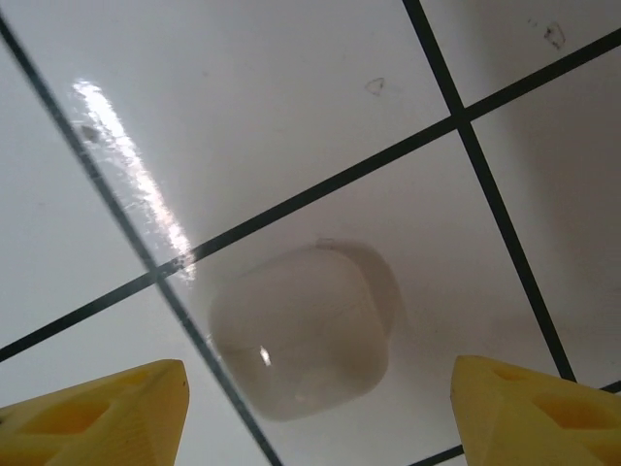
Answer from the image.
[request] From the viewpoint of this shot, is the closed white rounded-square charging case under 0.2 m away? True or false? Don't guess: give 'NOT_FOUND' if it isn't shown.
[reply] true
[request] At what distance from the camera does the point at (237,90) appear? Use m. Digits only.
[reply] 0.105
